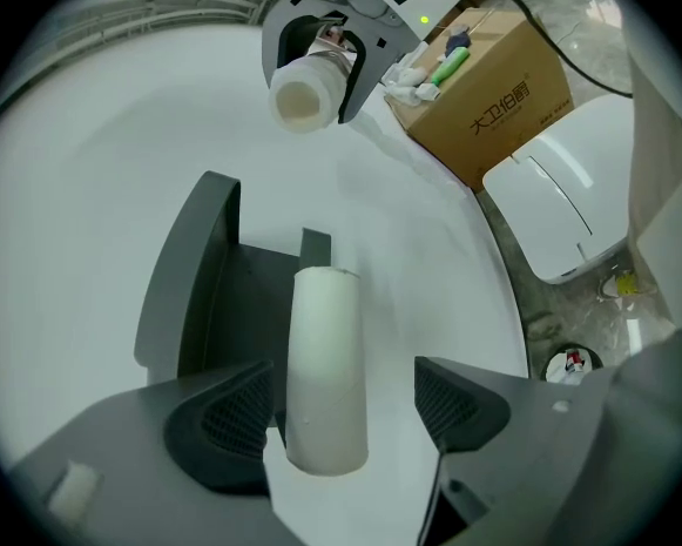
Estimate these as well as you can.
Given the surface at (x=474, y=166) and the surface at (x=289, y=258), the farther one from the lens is the surface at (x=474, y=166).
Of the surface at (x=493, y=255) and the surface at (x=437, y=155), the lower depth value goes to the surface at (x=493, y=255).
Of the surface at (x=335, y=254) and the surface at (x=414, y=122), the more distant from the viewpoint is the surface at (x=414, y=122).
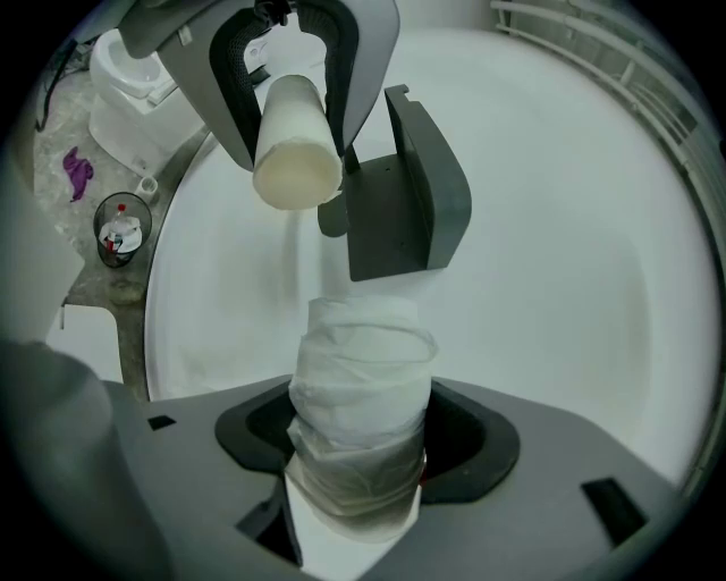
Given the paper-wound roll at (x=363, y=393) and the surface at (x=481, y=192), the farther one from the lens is the surface at (x=481, y=192).
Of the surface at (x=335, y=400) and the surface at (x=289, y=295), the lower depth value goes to the surface at (x=335, y=400).
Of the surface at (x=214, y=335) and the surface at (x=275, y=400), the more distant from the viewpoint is the surface at (x=214, y=335).
